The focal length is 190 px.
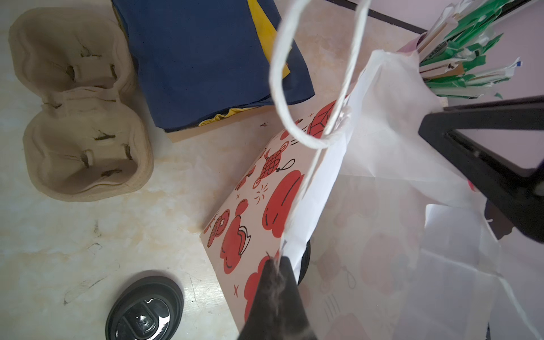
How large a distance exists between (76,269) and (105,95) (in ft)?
0.722

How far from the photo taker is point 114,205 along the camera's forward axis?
0.274 meters

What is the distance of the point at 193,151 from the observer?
1.035 feet

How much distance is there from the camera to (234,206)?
0.218m

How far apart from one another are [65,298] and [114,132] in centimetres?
21.2

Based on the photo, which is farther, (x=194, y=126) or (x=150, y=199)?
(x=150, y=199)

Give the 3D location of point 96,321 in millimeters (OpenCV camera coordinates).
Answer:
(-241, 201, 256)

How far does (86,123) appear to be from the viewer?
0.756 ft

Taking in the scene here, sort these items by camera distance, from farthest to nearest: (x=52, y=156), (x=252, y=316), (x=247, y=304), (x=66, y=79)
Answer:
(x=66, y=79) → (x=52, y=156) → (x=247, y=304) → (x=252, y=316)

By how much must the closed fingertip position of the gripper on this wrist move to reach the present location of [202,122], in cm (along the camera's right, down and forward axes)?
(-10.3, -10.3, 17.7)

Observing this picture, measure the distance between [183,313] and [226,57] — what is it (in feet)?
1.237

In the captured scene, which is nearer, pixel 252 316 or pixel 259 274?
pixel 252 316

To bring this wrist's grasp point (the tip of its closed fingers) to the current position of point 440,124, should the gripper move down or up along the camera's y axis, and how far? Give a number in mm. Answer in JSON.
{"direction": "up", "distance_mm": 74}

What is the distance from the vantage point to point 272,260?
89 mm

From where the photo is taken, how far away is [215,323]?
0.997ft

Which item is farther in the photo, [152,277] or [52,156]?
[152,277]

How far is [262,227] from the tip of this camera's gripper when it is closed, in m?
0.043

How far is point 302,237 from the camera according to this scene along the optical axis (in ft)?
0.305

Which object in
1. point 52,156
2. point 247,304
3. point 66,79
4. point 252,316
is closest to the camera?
point 252,316

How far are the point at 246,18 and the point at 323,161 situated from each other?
1.044 ft

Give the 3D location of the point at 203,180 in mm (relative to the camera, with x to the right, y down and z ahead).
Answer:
(-120, 29, 317)

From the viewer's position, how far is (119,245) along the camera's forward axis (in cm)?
27.2

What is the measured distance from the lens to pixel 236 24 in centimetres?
31.1

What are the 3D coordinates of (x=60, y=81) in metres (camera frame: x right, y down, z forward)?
(-0.266, -0.093, 0.235)

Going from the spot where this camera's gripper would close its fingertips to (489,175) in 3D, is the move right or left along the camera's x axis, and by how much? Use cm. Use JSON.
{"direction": "right", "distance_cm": 12.7}

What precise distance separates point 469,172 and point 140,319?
1.235 feet

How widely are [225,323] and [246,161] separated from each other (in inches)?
9.83
